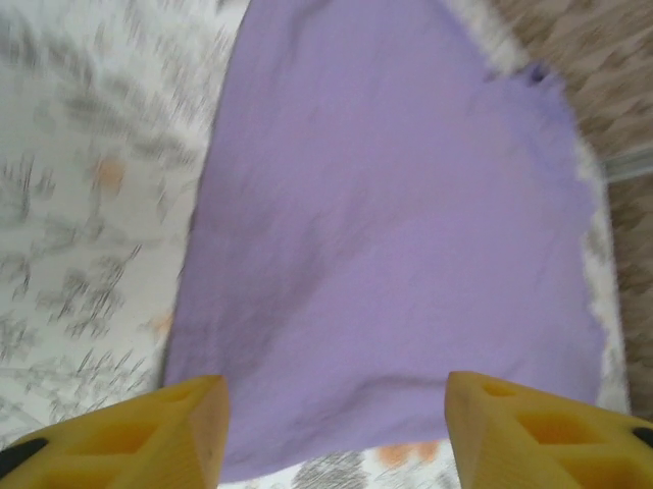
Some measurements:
Operator: Side offset from my fingertips to the cloth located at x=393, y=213?
Options: 2.0in right | 2.0in left
Robot: 2.0in right
Operator: What is the projected distance from the fingertips to the cloth along the approach direction?
Options: 9.5in | 2.4in | 4.8in
Robot: 9.5in
